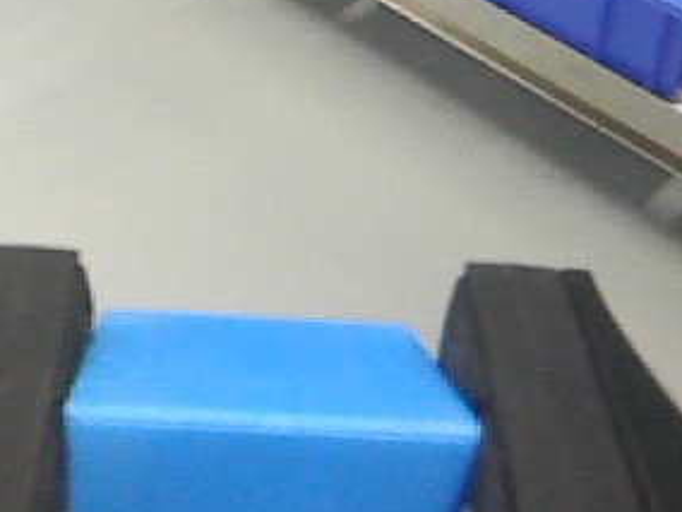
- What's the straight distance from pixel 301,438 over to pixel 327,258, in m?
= 1.25
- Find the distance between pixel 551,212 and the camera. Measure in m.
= 1.42
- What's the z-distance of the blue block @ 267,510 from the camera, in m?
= 0.11
